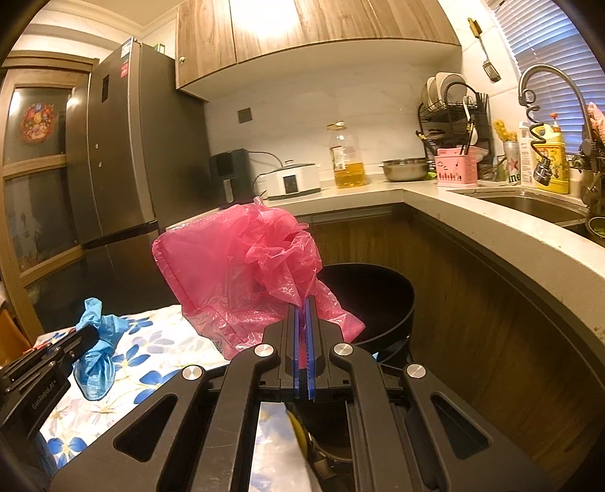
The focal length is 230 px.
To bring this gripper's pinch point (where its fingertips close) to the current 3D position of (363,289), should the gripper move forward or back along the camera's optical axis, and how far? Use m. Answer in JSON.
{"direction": "forward", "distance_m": 0.284}

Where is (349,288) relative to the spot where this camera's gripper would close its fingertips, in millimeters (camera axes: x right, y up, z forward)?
(89, -40, 296)

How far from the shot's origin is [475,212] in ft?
0.95

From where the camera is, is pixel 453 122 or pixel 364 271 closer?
pixel 364 271

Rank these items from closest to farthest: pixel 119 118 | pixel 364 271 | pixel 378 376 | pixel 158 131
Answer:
pixel 378 376 < pixel 364 271 < pixel 119 118 < pixel 158 131

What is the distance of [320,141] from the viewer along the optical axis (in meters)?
1.24

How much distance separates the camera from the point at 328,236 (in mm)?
844

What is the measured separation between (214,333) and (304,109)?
1.38m

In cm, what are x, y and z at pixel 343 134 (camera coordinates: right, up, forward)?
(20.7, 55.2, 102.9)

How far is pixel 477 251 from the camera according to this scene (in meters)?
0.34

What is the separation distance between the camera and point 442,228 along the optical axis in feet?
1.63

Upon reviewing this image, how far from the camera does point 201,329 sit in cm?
11.6

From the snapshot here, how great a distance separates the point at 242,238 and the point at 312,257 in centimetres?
3.8

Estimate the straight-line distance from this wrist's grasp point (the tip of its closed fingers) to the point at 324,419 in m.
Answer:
0.28

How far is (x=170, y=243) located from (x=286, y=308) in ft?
0.22

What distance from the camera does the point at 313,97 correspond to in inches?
45.83

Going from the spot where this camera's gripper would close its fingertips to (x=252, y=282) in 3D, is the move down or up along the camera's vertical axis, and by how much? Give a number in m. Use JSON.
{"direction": "up", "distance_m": 0.019}

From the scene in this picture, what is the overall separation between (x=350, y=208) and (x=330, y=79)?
914 mm

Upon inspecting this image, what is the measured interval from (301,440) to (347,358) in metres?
0.24

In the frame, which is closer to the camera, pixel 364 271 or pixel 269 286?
pixel 269 286

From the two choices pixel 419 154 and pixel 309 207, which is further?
pixel 419 154

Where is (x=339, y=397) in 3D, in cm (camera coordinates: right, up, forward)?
(1.2, -4.8, 6.3)

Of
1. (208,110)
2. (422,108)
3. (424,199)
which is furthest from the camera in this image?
(208,110)

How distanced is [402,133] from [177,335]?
4.651 ft

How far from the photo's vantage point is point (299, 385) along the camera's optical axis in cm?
6.4

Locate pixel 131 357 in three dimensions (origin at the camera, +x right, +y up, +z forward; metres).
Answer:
(-0.313, -0.202, 0.310)

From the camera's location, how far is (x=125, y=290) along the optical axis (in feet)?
3.05
